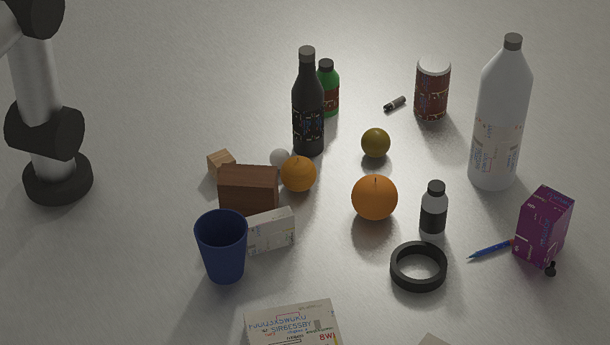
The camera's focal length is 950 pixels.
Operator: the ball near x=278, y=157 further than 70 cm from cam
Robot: Yes
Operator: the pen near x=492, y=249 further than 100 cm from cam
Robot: Yes
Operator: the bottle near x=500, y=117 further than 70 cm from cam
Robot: Yes
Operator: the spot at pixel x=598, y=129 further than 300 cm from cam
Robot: No
